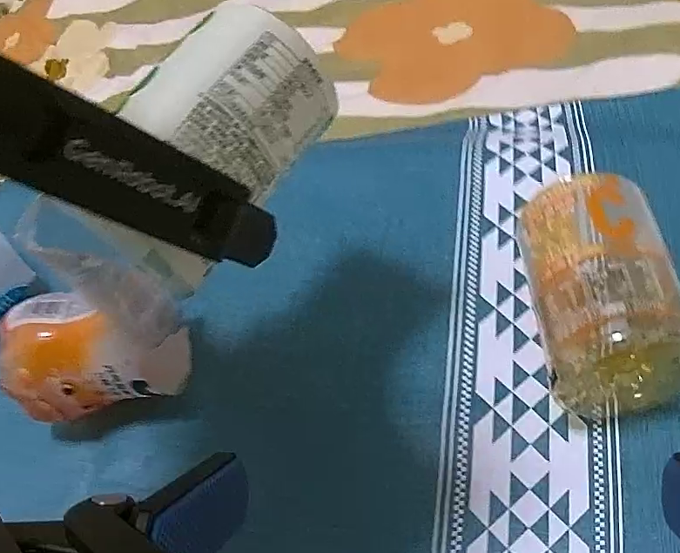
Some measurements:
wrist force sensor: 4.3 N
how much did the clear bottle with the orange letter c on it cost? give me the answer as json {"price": null, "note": "can't tell from the photo"}
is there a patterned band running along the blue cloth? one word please yes
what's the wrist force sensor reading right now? the wrist force sensor reads 4.3 N.
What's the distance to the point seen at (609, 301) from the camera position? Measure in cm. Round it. 21
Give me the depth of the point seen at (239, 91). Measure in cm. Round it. 19
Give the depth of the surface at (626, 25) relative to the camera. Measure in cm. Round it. 67
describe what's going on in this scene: a few packaged items are lying on a teal cloth with a white geometric band, next to a striped fabric with big orange flowers. there's a pale container with printed text, an orange and white package, and a see-through container with orange print. black gripper parts reach in from the left, with a blue pad showing near the bottom.
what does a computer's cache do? it keeps recently or often used data close at hand so the computer can get to it faster.
